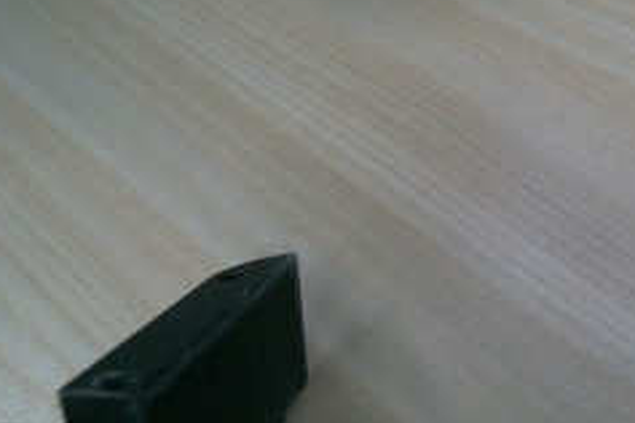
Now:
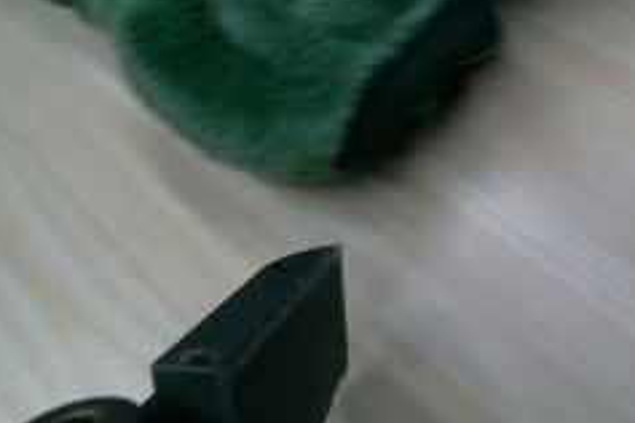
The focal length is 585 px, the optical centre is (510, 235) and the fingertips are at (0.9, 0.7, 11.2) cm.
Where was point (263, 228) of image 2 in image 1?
[176, 232]
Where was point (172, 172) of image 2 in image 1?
[75, 174]
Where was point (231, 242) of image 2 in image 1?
[140, 250]
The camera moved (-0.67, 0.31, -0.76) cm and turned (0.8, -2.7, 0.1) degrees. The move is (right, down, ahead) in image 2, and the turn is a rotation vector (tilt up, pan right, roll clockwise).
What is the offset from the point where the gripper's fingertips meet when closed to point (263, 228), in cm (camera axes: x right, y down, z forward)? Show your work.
Match in image 1: (176, 232)
Lens distortion: small
Corrected for the turn = (176, 232) rotated by (-0.8, 2.7, -0.1) degrees = (212, 241)
Disparity in x = 212 − 263 = -51 px
Pixels from centre = 212 − 510 = -298 px
Depth = (focal length × move right − pixels from centre × move ahead) / disparity = (585 × (-0.67) − (-298) × (-0.76)) / (-51) = (-391.95 − 226.48) / (-51) = -618.43 / (-51) = 12.1 cm
Right of the camera = (x − centre x) × depth / focal length = (263 − 510) × 12.1 / 585 = -5.1 cm
Down from the camera = (y − centre y) × depth / focal length = (228 − 235) × 12.1 / 585 = -0.1 cm
From the fingertips = (right, down, depth) − fingertips = (-5.1, -0.1, 12.1) − (0.9, 0.7, 11.2) = (-6.0, -0.8, 0.9) cm
Would the fingertips close on that exact spot? no
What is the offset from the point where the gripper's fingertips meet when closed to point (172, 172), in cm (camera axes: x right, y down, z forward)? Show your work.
Match in image 1: (75, 174)
Lens distortion: small
Corrected for the turn = (75, 174) rotated by (-0.8, 2.7, -0.1) degrees = (117, 185)
Disparity in x = 117 − 172 = -55 px
Pixels from centre = 117 − 510 = -393 px
Depth = (focal length × move right − pixels from centre × move ahead) / disparity = (585 × (-0.67) − (-393) × (-0.76)) / (-55) = (-391.95 − 298.68) / (-55) = -690.63 / (-55) = 12.6 cm
Right of the camera = (x − centre x) × depth / focal length = (172 − 510) × 12.6 / 585 = -7.3 cm
Down from the camera = (y − centre y) × depth / focal length = (172 − 235) × 12.6 / 585 = -1.4 cm
From the fingertips = (right, down, depth) − fingertips = (-7.3, -1.4, 12.6) − (0.9, 0.7, 11.2) = (-8.2, -2.1, 1.4) cm
Would the fingertips close on that exact spot? no
